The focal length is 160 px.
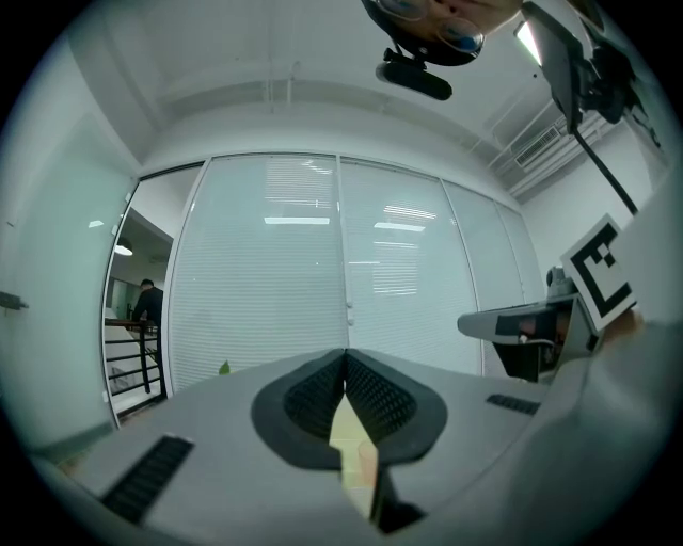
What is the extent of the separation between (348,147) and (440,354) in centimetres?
161.5

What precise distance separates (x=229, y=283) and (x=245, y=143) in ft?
3.349

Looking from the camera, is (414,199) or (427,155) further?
(427,155)

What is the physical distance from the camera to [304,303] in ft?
2.558

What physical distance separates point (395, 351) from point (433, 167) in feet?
5.252

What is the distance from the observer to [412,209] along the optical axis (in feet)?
3.494

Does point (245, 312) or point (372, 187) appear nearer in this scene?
point (245, 312)

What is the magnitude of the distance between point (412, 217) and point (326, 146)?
827 millimetres

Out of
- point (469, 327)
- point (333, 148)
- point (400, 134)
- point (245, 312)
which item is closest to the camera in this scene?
point (469, 327)

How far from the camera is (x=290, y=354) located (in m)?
0.709

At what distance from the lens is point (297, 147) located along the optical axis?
0.960 m

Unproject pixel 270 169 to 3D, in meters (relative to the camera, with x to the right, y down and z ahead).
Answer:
(-0.467, -0.675, 0.886)

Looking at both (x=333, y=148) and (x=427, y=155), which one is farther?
(x=427, y=155)

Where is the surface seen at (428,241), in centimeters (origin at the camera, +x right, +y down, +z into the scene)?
(59.6, -21.8, 102.9)

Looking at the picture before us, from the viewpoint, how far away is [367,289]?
0.868 m

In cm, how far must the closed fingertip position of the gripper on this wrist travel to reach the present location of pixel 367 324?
75.9

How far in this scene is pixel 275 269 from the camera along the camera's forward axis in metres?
0.778

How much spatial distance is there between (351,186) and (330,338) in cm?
95.1

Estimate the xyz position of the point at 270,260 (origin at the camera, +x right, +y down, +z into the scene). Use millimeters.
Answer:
(-368, -62, 779)

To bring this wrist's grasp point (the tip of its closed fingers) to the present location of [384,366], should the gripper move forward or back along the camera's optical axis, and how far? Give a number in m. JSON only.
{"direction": "back", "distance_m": 0.029}

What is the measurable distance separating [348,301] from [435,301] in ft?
1.909

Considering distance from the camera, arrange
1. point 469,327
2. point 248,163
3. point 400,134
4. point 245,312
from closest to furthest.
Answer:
point 469,327
point 245,312
point 248,163
point 400,134

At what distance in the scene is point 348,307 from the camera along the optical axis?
81.6 centimetres

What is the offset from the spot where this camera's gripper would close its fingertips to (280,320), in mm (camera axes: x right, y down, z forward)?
(-310, 178, 623)

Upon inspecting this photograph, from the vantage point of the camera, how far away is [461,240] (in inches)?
43.82

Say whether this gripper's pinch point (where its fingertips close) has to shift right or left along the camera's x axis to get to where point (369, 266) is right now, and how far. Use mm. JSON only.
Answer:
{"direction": "right", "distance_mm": 146}

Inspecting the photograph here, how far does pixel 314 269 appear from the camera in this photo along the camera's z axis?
2.713ft
